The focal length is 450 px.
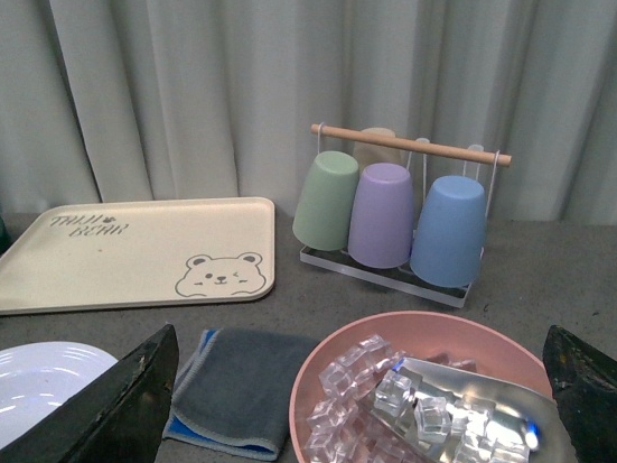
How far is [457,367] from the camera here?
361 mm

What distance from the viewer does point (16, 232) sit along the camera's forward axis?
0.724 metres

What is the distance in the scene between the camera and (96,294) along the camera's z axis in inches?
22.65

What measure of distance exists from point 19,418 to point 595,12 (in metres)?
0.821

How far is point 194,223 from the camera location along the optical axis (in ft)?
2.372

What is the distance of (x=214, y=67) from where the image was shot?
25.68 inches

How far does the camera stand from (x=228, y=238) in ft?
2.248

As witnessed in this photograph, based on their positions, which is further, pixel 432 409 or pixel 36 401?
pixel 36 401

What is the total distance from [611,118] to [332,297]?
1.702 ft

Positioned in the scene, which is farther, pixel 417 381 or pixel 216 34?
pixel 216 34

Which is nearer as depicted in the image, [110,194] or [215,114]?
[215,114]

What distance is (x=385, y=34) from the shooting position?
2.041 feet

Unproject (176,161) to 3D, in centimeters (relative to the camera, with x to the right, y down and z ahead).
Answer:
(-21.3, -11.2, 72.5)

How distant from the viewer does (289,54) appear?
624 millimetres

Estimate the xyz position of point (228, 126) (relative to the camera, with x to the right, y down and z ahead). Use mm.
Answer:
(-126, -167, 712)

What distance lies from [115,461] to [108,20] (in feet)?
2.219

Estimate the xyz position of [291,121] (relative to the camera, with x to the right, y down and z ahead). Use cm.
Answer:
(-2.5, -16.6, 67.6)

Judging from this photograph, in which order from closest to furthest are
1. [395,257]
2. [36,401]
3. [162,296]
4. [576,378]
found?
[576,378] < [36,401] < [395,257] < [162,296]

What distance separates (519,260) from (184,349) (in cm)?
47.2

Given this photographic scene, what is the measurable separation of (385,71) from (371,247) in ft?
0.933

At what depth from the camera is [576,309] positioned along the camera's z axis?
1.763 feet

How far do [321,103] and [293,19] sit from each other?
4.81 inches

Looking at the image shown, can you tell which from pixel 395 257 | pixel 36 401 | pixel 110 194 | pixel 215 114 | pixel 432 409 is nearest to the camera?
pixel 432 409
